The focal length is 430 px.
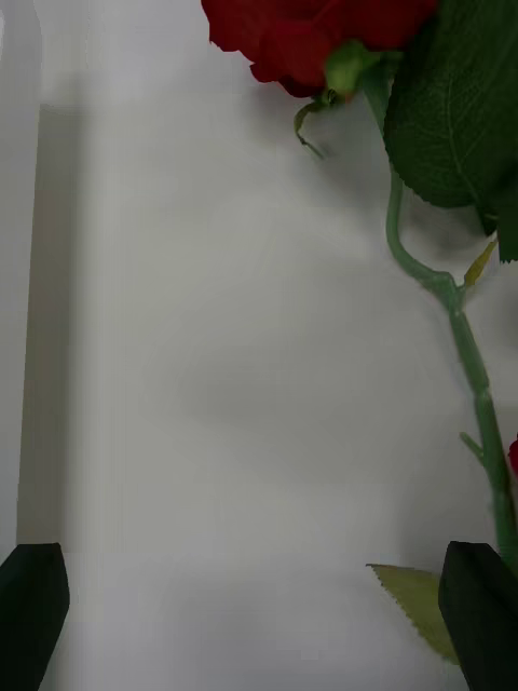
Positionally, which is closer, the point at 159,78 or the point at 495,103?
the point at 495,103

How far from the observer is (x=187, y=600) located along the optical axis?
0.163 m

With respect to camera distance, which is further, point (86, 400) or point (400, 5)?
point (86, 400)

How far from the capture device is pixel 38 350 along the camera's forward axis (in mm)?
187

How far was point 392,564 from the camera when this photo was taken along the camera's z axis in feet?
0.495

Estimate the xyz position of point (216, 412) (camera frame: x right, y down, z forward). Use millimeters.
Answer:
(-16, 27, 169)

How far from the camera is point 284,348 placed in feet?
0.548

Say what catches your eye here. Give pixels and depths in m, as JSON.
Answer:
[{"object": "red bloom", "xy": [313, 32], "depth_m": 0.114}, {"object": "green stem", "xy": [453, 314], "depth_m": 0.154}]

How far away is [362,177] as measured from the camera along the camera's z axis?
0.169 metres

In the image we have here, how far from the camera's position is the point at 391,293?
0.162 metres

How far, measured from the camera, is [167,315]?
17.8cm

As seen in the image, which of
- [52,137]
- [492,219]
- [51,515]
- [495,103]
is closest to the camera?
[495,103]

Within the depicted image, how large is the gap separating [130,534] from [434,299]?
0.151m

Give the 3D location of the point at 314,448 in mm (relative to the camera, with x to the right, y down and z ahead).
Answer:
(22, 39, 160)

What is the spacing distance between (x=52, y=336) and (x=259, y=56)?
0.139 m

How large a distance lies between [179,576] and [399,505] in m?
0.089

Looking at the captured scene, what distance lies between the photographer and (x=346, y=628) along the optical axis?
0.151m

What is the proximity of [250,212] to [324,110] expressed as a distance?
5.2 cm
